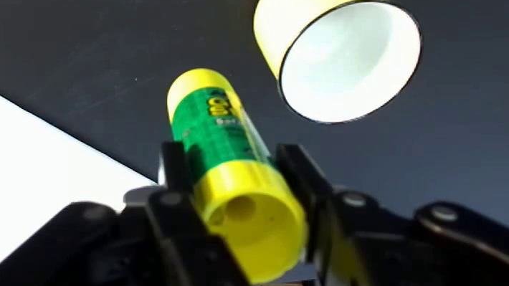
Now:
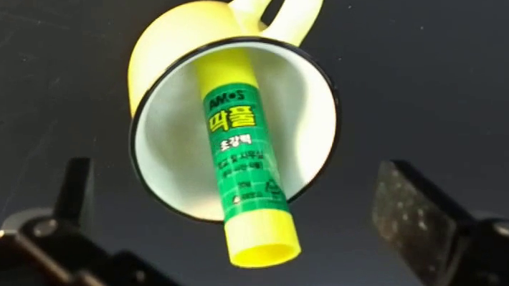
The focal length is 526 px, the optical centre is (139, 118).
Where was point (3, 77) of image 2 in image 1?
[162, 45]
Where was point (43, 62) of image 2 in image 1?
[189, 29]
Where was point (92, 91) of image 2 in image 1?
[226, 41]
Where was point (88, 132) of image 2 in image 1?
[226, 71]
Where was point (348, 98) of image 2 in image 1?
[423, 7]
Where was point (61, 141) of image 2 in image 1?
hidden
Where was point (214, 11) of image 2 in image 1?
out of view
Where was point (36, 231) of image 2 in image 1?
on the gripper
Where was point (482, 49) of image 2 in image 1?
out of view
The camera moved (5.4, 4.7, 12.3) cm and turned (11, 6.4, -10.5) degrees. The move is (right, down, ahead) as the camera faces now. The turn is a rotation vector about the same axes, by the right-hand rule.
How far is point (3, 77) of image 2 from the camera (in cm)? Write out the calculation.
Same point in image 1: (162, 45)
Lens distortion: small
Without the rotation = (162, 45) rotated by (-11, -6.4, 10.5) degrees = (107, 146)
Disparity in x = 107 - 3 = 104 px
Pixels from centre = 107 - 139 = -32 px
Depth = (focal length * move right - pixels from centre * move ahead) / disparity = (526 * 5.4 - (-32) * 12.3) / 104 = (2840.4 - (-393.6)) / 104 = 3234 / 104 = 31.1 cm
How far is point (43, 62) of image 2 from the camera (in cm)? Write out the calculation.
Same point in image 1: (189, 29)
Lens distortion: small
Without the rotation = (189, 29) rotated by (-11, -6.4, 10.5) degrees = (136, 136)
Disparity in x = 136 - 43 = 93 px
Pixels from centre = 136 - 139 = -3 px
Depth = (focal length * move right - pixels from centre * move ahead) / disparity = (526 * 5.4 - (-3) * 12.3) / 93 = (2840.4 - (-36.9)) / 93 = 2877.3 / 93 = 30.9 cm
